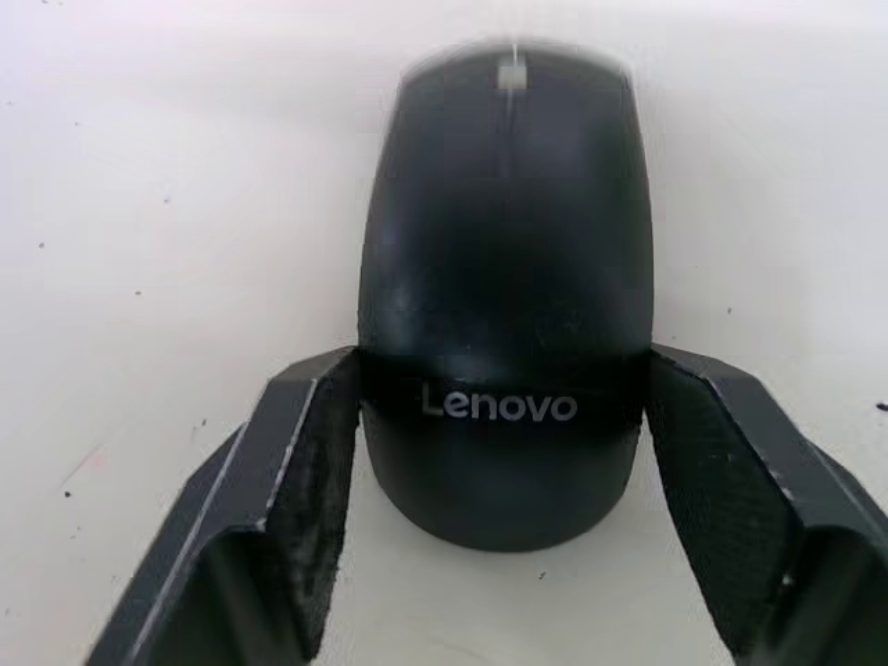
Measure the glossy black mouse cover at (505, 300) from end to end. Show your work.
True span ≈ 10.3 cm
Opposite edges: (494, 548), (518, 48)
Span in pixels = √((518 - 494)² + (548 - 48)²) = 501 px
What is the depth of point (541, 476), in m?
0.092
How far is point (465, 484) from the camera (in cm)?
9.4
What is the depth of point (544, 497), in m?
0.093
